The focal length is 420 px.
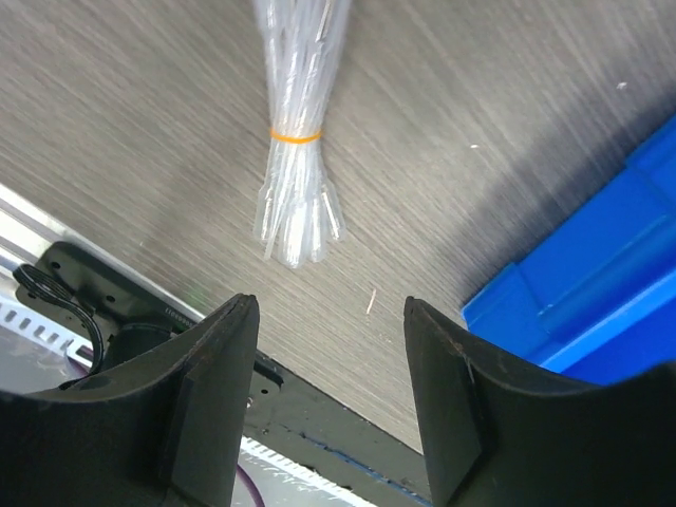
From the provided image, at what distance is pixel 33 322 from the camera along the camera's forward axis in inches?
12.52

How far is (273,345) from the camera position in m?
0.324

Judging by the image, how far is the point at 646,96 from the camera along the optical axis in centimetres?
20.4

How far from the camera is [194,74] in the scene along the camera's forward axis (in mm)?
205

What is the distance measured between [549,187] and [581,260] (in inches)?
1.89

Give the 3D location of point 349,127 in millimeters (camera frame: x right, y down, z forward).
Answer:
(5, -68, 218)

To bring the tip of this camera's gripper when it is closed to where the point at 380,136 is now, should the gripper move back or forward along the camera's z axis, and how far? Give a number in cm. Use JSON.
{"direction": "forward", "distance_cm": 7.2}

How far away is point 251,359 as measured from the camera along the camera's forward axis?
145 mm

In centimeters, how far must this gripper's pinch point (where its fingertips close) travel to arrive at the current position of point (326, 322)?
16.0

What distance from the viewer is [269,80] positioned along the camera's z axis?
18.5 cm

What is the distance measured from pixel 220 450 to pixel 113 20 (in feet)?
0.647

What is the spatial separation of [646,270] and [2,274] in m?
0.383

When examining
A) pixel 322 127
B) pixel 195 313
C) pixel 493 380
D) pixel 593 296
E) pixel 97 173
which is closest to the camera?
pixel 493 380

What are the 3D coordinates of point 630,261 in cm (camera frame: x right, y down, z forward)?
(12.9, 0.3, 18.2)

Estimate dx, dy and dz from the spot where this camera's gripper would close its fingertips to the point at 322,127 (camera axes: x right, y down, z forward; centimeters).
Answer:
(-0.5, -8.6, 7.0)

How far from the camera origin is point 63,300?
298 millimetres

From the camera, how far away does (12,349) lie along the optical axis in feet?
1.112

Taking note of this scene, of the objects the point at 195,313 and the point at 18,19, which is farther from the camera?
the point at 195,313

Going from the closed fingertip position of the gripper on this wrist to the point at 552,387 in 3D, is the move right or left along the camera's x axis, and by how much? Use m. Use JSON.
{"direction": "right", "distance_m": 0.040}

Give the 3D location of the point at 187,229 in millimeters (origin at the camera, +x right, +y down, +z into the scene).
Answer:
(-96, -16, 261)

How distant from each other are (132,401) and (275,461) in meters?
0.413

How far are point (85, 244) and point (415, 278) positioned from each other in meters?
0.220

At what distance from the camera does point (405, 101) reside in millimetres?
210

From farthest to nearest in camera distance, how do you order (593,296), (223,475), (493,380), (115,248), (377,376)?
(377,376)
(115,248)
(593,296)
(223,475)
(493,380)

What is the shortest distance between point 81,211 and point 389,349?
232 millimetres

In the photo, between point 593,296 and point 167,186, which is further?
point 167,186

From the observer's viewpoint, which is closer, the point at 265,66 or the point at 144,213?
the point at 265,66
